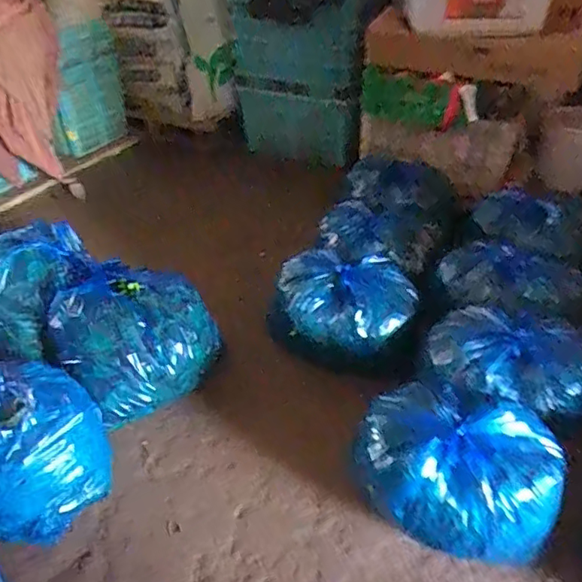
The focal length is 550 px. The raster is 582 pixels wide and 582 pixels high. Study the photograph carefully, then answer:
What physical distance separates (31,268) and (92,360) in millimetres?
352

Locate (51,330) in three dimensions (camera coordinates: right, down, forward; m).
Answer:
(-0.661, 0.109, 1.515)

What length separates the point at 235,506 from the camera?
1343mm

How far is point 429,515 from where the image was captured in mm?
1121

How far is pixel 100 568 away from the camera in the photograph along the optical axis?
48.50 inches

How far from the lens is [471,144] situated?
7.353 feet

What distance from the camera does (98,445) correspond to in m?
1.315

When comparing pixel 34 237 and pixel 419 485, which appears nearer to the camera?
pixel 419 485

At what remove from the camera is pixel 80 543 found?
1.264m

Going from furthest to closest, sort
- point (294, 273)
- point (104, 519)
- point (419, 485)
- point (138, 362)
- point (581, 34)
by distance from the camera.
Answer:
point (581, 34)
point (294, 273)
point (138, 362)
point (104, 519)
point (419, 485)

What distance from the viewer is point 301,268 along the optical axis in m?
1.603

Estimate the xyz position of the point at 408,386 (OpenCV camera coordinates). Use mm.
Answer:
(287, 232, 1340)

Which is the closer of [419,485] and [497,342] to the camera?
[419,485]

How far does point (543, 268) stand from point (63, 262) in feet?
4.657

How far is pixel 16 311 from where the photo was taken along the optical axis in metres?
1.570

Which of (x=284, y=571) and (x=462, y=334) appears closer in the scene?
(x=284, y=571)

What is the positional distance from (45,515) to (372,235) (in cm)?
122.9

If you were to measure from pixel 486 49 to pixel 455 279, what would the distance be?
0.877m

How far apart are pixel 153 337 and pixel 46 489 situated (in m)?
0.449

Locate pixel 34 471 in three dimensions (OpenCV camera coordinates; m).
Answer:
(-0.554, 0.391, 1.188)

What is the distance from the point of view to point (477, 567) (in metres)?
1.207

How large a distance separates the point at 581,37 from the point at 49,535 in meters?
2.316

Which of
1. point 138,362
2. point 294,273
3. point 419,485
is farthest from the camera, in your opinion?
point 294,273
